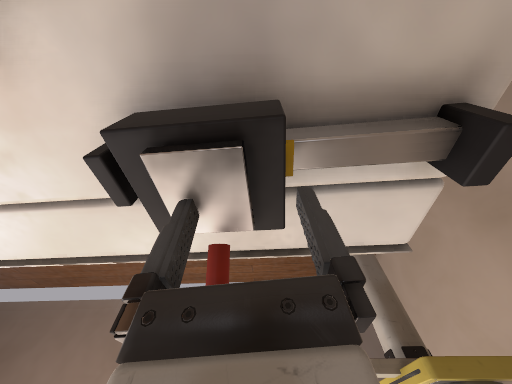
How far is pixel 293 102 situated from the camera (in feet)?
0.538

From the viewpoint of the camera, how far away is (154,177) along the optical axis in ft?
0.383

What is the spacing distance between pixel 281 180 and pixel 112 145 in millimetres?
108

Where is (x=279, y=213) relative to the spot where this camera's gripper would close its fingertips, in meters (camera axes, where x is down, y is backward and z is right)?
(0.010, -0.018, 0.025)

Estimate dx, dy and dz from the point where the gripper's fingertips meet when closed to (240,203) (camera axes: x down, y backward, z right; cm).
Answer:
(0.1, 0.1, -0.4)

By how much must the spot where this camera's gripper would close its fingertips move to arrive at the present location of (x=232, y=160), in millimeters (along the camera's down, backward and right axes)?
(-25, 21, -7)

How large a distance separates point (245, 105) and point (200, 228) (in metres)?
0.095

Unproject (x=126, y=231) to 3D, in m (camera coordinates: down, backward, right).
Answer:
(0.057, -0.272, -0.187)

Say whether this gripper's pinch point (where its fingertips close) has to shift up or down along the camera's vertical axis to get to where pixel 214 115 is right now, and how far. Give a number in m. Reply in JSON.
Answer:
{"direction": "up", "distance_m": 0.053}

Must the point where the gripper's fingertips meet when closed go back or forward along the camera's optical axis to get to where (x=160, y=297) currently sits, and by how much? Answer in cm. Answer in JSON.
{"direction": "back", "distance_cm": 6.5}

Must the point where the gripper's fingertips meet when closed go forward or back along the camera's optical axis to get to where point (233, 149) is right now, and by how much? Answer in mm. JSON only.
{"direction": "back", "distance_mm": 25}

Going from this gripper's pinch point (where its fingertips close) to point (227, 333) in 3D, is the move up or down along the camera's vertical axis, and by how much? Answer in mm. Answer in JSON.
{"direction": "down", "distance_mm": 34}

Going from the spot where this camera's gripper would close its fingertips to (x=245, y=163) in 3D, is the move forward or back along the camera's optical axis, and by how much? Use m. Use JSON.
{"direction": "back", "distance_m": 0.017}

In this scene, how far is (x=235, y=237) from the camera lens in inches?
10.87

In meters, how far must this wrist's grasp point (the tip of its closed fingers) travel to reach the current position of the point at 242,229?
0.026

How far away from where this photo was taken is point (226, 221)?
0.458ft

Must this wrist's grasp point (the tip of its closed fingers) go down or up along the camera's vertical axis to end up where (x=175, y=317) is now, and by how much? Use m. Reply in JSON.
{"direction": "down", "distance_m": 0.033}

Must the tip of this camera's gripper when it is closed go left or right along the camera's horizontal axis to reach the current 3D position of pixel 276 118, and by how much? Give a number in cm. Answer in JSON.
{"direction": "right", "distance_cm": 1.8}

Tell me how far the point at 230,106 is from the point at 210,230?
0.092 metres

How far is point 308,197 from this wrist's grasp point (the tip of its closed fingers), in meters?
0.042
